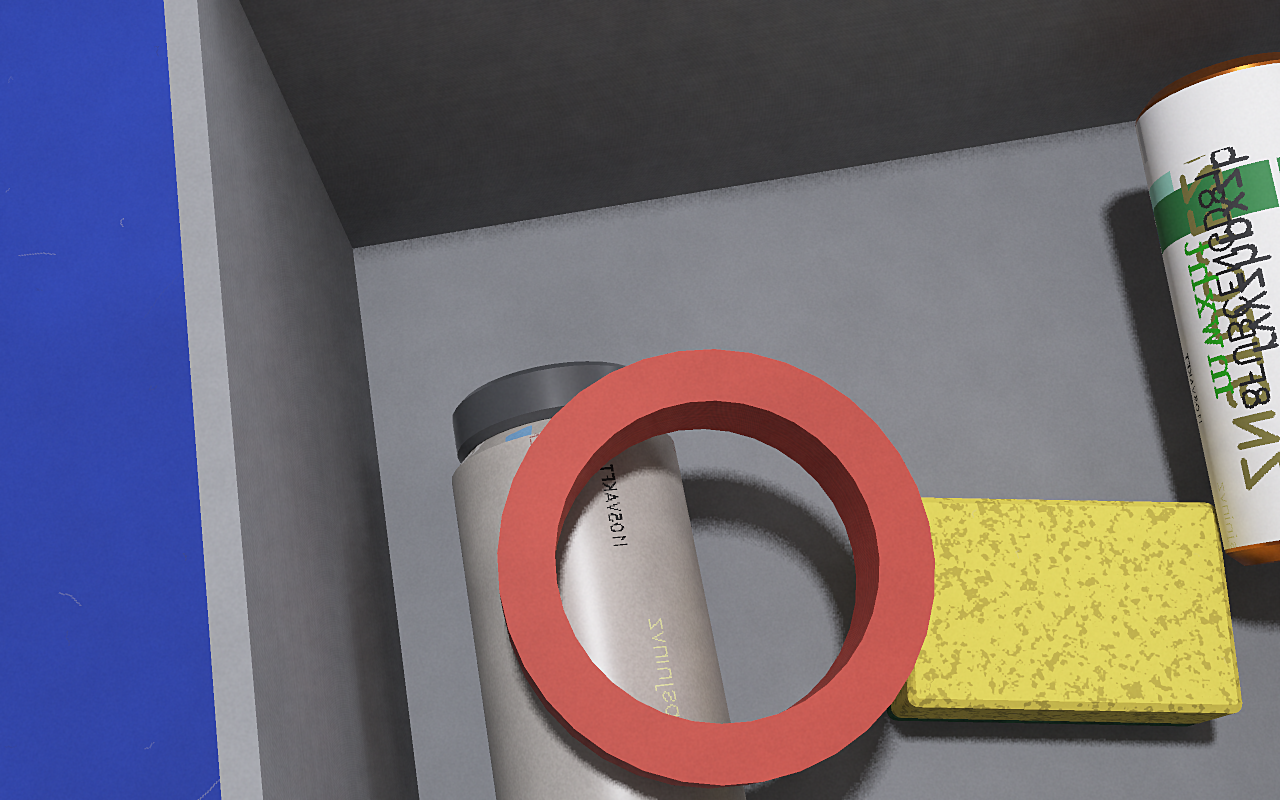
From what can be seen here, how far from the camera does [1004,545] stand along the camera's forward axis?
363 millimetres

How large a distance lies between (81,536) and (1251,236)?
345 mm

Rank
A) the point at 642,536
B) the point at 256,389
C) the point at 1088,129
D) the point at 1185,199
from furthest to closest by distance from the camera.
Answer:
1. the point at 1088,129
2. the point at 1185,199
3. the point at 642,536
4. the point at 256,389

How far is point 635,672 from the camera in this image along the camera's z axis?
324 millimetres

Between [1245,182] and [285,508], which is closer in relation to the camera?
[285,508]

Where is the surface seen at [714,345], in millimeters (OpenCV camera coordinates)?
(24, -17, 420)

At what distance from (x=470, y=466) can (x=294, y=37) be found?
0.117 metres

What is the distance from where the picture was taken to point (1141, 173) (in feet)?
1.447

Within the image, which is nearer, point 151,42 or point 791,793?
point 791,793

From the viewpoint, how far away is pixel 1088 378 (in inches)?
16.39

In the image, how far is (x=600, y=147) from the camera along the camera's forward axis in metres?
0.401

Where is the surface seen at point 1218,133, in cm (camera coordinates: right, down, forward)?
(15.5, -7.1, 35.5)

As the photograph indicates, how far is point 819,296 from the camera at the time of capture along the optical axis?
0.426 m

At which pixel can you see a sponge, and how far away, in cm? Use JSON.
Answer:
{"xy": [1074, 615], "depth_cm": 35.6}

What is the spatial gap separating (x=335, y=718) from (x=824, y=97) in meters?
0.231

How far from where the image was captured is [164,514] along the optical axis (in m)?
0.405

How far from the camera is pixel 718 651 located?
387mm

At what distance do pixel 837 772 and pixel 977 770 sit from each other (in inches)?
1.56
